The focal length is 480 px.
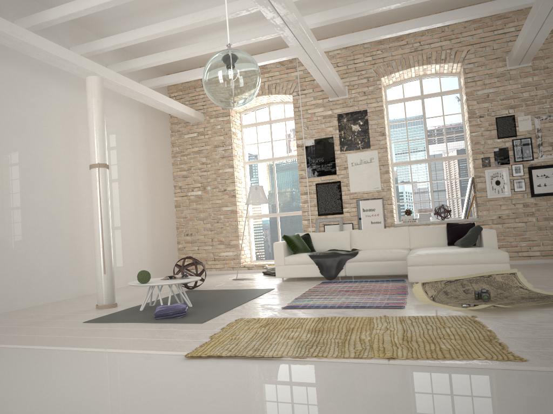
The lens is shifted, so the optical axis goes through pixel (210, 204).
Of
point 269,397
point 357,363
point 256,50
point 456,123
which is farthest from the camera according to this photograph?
point 256,50

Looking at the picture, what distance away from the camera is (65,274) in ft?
25.4

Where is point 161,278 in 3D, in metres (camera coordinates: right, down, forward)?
(-0.63, 0.96, 6.20)

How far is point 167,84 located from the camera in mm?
10160

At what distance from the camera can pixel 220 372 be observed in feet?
10.1

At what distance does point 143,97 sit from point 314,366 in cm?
685

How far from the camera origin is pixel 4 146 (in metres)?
6.83

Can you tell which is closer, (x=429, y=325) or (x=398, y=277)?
(x=429, y=325)

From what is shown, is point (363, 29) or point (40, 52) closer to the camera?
point (40, 52)

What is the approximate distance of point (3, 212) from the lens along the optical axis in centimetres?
672

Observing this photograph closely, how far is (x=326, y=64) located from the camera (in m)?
7.81

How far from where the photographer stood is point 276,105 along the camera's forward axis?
36.3ft

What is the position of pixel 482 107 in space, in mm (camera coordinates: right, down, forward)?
(4944, -1773, 8738)

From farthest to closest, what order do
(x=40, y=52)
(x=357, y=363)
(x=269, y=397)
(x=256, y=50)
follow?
1. (x=256, y=50)
2. (x=40, y=52)
3. (x=357, y=363)
4. (x=269, y=397)

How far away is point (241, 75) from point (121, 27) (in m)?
5.73

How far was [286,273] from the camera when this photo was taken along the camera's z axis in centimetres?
799

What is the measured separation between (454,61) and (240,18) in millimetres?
4075

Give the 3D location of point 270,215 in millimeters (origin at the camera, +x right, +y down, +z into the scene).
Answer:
(1375, 248, 11006)

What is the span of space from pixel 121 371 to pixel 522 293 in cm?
436

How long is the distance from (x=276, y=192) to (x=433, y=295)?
19.9 feet

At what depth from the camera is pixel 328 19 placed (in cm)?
754

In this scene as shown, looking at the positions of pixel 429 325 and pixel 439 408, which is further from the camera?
pixel 429 325

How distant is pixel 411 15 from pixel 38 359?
29.1 ft
